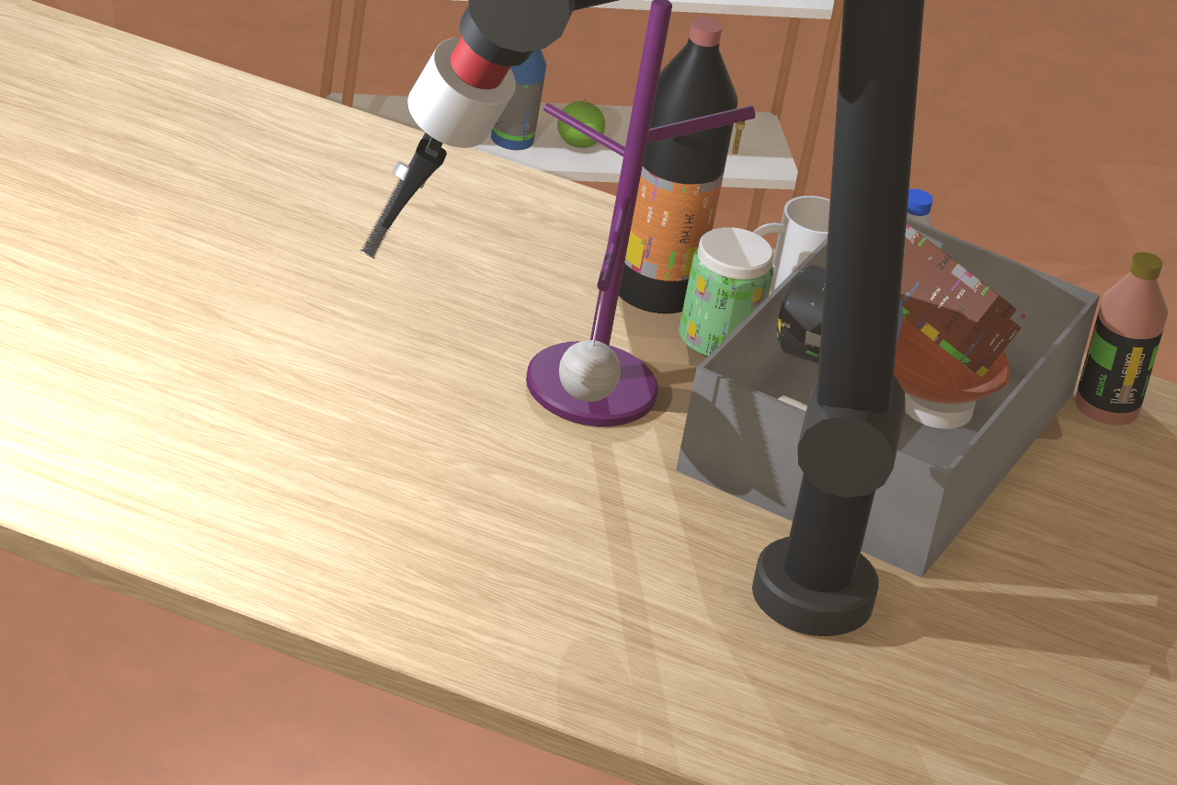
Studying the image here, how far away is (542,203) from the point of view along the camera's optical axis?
400.0cm

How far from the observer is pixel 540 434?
3663 millimetres

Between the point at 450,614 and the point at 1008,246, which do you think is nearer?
the point at 450,614

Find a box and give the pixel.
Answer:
(954, 305)

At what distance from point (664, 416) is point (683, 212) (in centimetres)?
21.7

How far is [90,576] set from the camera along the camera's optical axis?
342.1cm

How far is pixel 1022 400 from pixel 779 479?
25.6 centimetres

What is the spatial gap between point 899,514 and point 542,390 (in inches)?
15.09

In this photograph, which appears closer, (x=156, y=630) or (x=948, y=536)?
(x=948, y=536)

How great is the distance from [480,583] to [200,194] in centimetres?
66.0

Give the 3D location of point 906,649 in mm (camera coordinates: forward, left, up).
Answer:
(3476, -288, -233)

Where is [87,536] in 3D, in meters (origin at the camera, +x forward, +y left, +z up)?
(3.432, 0.448, -0.129)

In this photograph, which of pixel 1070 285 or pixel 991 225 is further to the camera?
pixel 991 225

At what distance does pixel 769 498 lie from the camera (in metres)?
3.610

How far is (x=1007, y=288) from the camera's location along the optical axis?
3830 millimetres

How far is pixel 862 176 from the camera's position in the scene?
3224mm

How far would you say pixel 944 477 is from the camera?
3502mm

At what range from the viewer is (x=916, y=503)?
11.584 ft

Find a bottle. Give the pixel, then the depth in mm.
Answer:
(1124, 345), 3768 mm
